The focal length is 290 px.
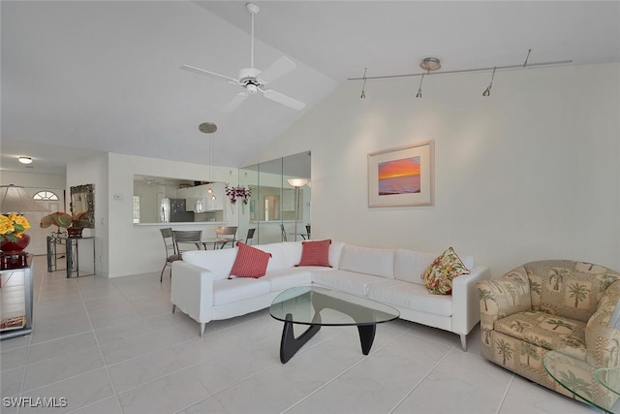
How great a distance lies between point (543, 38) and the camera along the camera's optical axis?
2.27m

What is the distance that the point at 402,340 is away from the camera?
2.73 m

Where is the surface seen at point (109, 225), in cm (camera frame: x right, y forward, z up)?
(-364, 524, -33)

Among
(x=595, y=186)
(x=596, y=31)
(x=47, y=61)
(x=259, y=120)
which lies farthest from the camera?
(x=259, y=120)

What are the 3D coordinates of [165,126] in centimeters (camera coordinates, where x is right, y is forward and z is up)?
(-245, 486, 136)

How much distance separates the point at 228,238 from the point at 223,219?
1265mm

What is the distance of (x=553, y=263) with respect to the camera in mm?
2545

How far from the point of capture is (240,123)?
17.2 feet

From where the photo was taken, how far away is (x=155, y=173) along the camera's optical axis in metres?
5.80

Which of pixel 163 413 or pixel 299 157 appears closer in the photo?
pixel 163 413

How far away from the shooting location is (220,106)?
4.64 m

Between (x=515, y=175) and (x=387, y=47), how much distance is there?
1879mm

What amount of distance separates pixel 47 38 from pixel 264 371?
151 inches

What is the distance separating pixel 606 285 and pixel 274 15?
143 inches

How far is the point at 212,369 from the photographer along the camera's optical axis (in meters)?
2.19

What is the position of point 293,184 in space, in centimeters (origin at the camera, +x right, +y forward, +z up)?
(-34, 571, 44)

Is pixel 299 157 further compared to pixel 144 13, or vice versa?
pixel 299 157

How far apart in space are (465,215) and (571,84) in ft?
5.07

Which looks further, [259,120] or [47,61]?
[259,120]

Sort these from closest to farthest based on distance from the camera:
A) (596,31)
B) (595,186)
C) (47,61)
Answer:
(596,31), (595,186), (47,61)

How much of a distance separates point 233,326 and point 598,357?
9.37ft

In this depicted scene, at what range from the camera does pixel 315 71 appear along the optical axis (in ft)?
13.8

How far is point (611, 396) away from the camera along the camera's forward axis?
4.40ft
